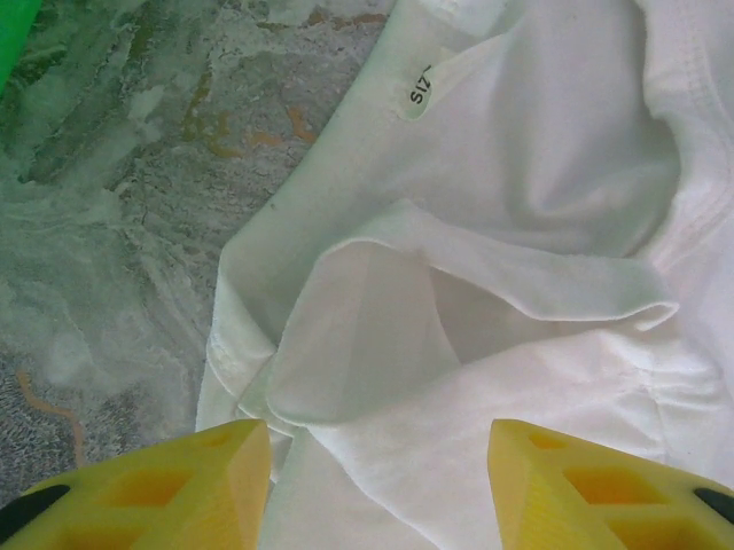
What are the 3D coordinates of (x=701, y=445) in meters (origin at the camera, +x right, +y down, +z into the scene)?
(0.098, 0.051, 0.133)

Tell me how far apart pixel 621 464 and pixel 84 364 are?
133 mm

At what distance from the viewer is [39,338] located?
0.124 meters

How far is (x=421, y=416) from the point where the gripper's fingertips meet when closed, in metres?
0.028

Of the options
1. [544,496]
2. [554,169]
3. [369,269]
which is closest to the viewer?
[544,496]

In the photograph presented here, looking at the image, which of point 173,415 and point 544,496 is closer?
point 544,496

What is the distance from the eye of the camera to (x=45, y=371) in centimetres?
12.5

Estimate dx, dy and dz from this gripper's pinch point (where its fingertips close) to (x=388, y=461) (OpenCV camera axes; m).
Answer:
(0.003, 0.014, 0.025)

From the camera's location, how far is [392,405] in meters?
0.116

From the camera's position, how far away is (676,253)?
0.453 feet

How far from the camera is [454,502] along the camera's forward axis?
127 millimetres

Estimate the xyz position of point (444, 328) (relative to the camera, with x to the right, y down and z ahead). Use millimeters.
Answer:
(20, 15, 129)

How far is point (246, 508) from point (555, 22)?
0.153m

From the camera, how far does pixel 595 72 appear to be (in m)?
0.139

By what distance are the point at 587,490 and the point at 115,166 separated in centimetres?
13.4

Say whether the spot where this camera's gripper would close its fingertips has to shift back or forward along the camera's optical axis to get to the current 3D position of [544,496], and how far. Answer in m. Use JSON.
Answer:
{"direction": "back", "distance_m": 0.028}

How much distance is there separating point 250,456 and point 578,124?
13.1 cm

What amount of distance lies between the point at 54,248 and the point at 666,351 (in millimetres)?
167

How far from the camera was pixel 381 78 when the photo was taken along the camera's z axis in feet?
0.428

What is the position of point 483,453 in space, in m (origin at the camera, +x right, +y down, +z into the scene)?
(0.031, 0.050, 0.126)

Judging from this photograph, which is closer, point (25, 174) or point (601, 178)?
point (25, 174)

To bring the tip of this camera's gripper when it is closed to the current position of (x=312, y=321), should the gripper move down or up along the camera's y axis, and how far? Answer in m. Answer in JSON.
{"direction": "up", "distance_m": 0.023}

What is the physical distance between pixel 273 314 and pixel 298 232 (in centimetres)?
2.5

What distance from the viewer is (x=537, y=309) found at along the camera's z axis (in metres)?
0.115

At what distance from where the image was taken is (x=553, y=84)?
0.137m

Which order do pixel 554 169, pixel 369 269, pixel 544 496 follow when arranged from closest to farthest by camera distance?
pixel 544 496
pixel 369 269
pixel 554 169

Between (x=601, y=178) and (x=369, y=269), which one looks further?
(x=601, y=178)
